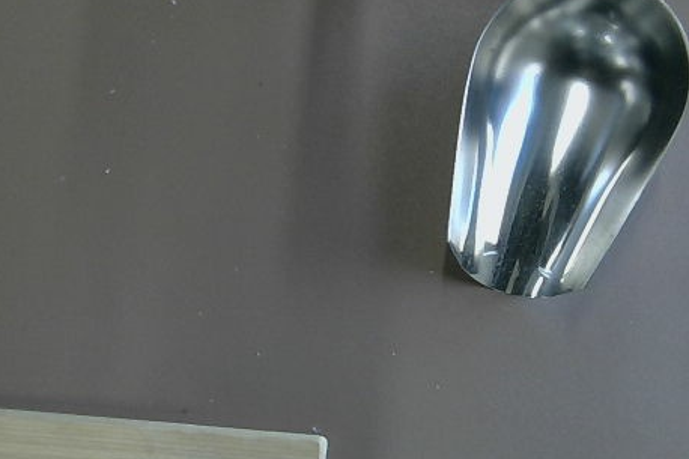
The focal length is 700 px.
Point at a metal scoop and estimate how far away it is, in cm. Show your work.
Location: (566, 197)
Opposite edges: (466, 77), (679, 123)
Size in the image = √((679 - 466)² + (123 - 77)²) = 218 px
True size ≈ 9.8 cm
Distance from the camera = focal length × true size / size in the image = 700 × 9.8 / 218 = 31.5 cm
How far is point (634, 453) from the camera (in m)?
0.331
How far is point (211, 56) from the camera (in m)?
0.363
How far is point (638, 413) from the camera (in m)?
0.333
